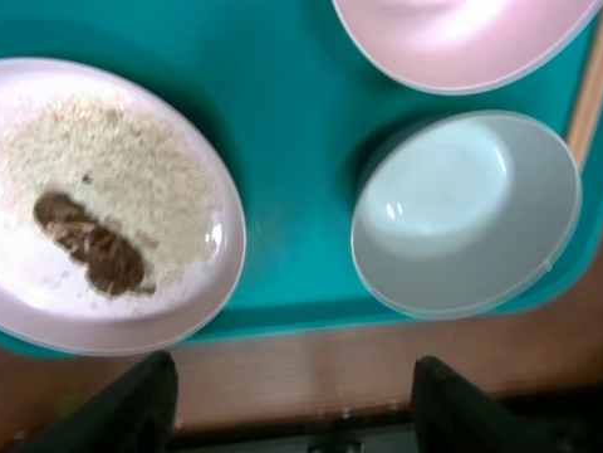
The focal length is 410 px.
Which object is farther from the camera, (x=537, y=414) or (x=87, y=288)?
(x=537, y=414)

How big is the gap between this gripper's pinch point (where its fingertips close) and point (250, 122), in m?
0.16

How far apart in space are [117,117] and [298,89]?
95 mm

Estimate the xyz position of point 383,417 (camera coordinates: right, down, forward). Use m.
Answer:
(0.071, 0.165, 0.352)

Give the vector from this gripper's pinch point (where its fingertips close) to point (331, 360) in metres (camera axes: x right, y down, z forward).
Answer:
(0.024, 0.069, 0.219)

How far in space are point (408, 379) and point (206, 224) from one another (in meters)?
0.21

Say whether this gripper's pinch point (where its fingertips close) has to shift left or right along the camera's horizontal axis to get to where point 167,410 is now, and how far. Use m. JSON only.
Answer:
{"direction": "left", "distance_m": 0.028}

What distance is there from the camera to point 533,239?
23.9 centimetres

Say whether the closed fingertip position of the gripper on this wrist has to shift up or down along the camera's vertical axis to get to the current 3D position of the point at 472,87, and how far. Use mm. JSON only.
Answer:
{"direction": "up", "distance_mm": 93}

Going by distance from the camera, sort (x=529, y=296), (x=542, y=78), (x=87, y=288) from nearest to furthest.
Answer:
(x=542, y=78) → (x=87, y=288) → (x=529, y=296)

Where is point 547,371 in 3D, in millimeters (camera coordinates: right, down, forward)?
(205, 121, 338)

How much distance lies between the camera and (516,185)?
9.48 inches

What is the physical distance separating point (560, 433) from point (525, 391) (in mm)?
38

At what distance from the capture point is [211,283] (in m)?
0.26

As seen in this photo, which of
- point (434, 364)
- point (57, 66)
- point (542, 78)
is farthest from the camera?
point (542, 78)

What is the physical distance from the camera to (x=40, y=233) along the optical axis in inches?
9.28

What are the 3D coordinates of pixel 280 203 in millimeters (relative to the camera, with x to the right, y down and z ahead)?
(-12, -14, 246)

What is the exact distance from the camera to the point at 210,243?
0.805ft

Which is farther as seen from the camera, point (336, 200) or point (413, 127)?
point (336, 200)

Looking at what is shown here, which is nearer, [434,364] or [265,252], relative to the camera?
[434,364]

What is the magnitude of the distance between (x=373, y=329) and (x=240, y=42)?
0.21 meters

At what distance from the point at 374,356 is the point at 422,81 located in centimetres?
21.5

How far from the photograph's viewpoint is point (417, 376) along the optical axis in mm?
94

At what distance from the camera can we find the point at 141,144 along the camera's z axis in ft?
0.71

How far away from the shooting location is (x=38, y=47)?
0.20 m

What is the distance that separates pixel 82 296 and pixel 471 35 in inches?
10.68

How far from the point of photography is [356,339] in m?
0.30
